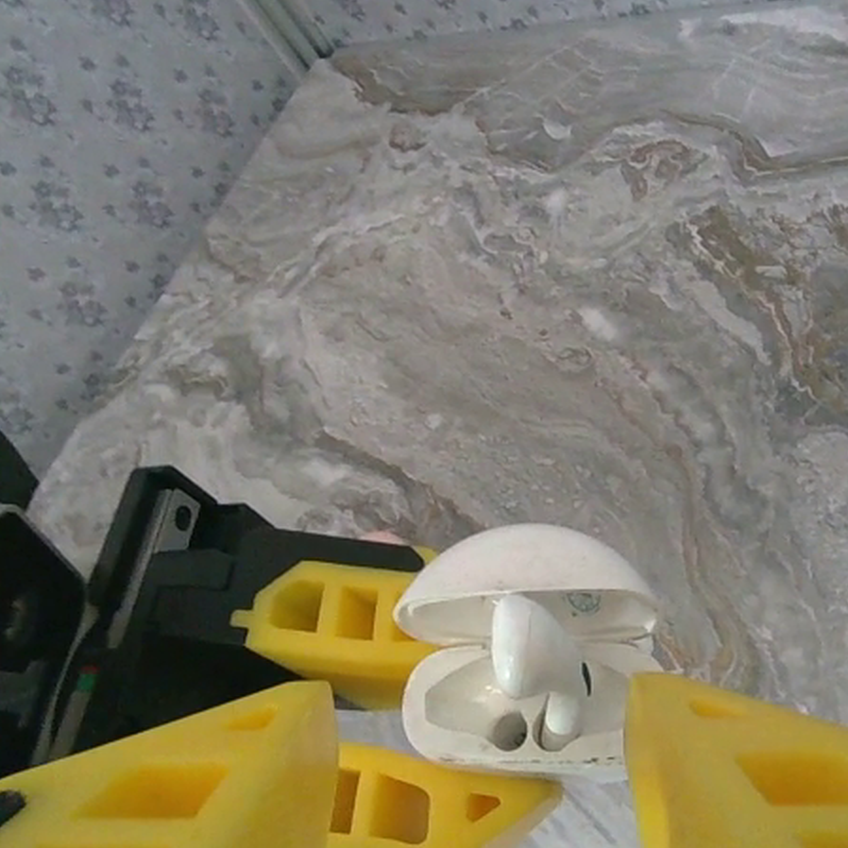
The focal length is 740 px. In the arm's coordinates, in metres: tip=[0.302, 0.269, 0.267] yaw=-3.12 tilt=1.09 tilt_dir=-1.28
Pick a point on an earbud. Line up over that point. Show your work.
Earbud: pixel (535, 654)
Spot straight below the gripper: (582, 756)
Gap right in the picture: about -0.001 m
Gap up in the picture: about 0.013 m
Picture right, in the arm's axes = (cos(yaw), sin(yaw)) = (cos(-3.12), sin(-3.12)) = (-1.000, -0.022)
Picture up, in the arm's axes = (-sin(yaw), cos(yaw)) = (0.022, -1.000)
Move = gap right * picture right + gap up * picture up = -0.001 * (-1.000, -0.022) + 0.013 * (0.022, -1.000) = (0.001, -0.013) m
Target = tip + move = (0.302, 0.269) + (0.001, -0.013) = (0.303, 0.256) m
Length of the move = sqrt(0.001^2 + (-0.013)^2) = 0.013 m
Already lined up (within 0.02 m)? 0.013 < 0.02, so yes
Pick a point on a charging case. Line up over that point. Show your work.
Charging case: pixel (459, 720)
Spot straight below the gripper: (582, 756)
Gap right in the picture: about -0.022 m
Gap up in the picture: about 0.007 m
Picture right, in the arm's axes = (cos(yaw), sin(yaw)) = (cos(-3.12), sin(-3.12)) = (-1.000, -0.022)
Picture up, in the arm's axes = (-sin(yaw), cos(yaw)) = (0.022, -1.000)
Move = gap right * picture right + gap up * picture up = -0.022 * (-1.000, -0.022) + 0.007 * (0.022, -1.000) = (0.022, -0.007) m
Target = tip + move = (0.302, 0.269) + (0.022, -0.007) = (0.324, 0.262) m
Length of the move = sqrt(0.022^2 + (-0.007)^2) = 0.023 m
Already lined up (within 0.02 m)? 0.023 >= 0.02, so no
